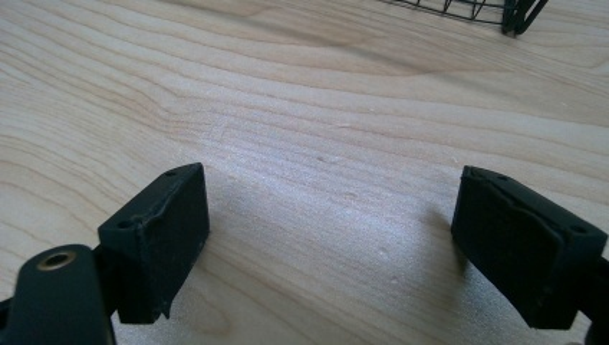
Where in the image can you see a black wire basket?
(501,10)

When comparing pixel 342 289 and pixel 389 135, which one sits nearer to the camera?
pixel 342 289

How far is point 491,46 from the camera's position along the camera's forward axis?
14.0cm

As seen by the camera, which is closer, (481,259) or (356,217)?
(481,259)

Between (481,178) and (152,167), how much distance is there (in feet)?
0.343

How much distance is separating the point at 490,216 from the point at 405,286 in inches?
1.31

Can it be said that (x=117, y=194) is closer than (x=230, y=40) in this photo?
Yes

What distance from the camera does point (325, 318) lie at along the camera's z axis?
89 millimetres

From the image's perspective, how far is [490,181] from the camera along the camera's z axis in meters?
0.077

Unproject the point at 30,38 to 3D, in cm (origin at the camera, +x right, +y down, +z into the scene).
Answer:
(-12.5, -6.1, 14.2)

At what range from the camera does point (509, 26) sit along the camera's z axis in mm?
141

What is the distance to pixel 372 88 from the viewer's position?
5.05 inches

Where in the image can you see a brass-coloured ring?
[58, 259]

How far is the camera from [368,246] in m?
0.099

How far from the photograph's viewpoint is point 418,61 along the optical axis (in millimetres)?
135

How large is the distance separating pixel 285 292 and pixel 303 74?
0.284 feet

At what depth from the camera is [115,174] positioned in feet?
0.361

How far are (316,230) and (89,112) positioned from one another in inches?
3.97

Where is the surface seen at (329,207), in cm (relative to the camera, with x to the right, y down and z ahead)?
(0.9, 1.2, 10.5)
